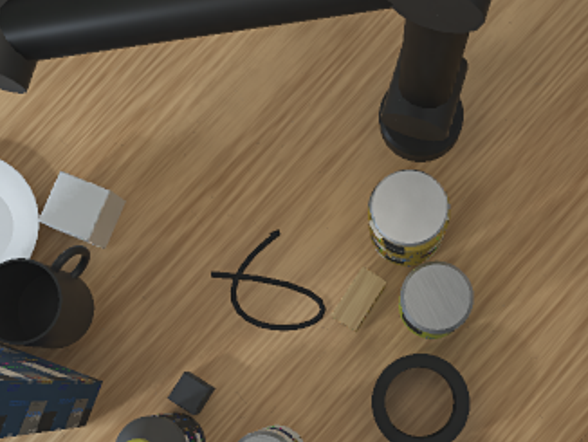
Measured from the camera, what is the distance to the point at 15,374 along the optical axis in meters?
0.817

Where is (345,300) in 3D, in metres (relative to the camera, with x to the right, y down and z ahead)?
(0.056, 0.087, 0.972)

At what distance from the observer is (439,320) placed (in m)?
0.878

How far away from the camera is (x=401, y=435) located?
3.024ft

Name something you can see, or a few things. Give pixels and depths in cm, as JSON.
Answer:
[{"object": "mug", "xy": [35, 300], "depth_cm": 103.4}, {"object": "cube", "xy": [82, 210], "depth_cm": 98.9}]

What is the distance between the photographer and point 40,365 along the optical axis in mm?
954

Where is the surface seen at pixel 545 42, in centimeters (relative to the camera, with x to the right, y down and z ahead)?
(29.2, -20.7, 103.2)

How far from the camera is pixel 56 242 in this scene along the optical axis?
41.28 inches

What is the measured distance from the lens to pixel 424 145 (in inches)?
38.93

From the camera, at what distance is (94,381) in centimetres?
98.5

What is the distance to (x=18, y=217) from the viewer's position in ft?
3.444
